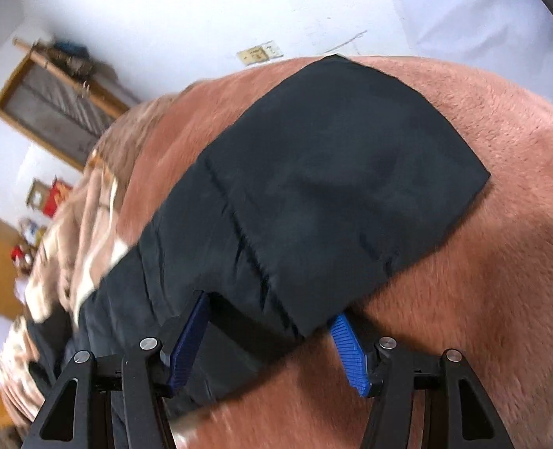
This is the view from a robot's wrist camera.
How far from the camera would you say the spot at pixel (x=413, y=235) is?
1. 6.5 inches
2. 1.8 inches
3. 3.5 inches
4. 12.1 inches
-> 3
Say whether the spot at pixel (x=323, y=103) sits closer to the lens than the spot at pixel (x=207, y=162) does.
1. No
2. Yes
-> 2
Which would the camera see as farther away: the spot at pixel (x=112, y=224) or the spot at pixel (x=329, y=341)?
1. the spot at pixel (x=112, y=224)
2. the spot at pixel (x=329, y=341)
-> 1
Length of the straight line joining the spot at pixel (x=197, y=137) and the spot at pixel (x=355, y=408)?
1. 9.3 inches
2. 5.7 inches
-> 1
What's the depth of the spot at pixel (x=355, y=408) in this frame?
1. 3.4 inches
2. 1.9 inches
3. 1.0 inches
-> 1
